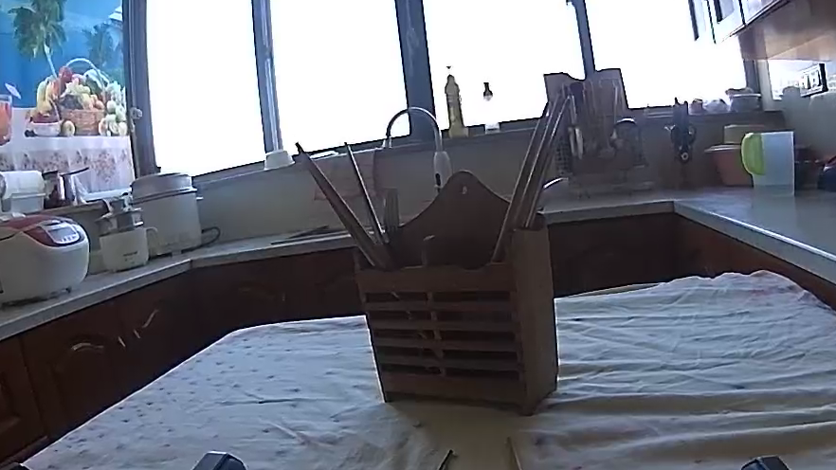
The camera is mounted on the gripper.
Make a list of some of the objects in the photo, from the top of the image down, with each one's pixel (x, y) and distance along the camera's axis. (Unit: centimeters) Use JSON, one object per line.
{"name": "white rice cooker", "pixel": [169, 203], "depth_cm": 188.4}
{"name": "wooden utensil holder", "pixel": [486, 334], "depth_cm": 44.1}

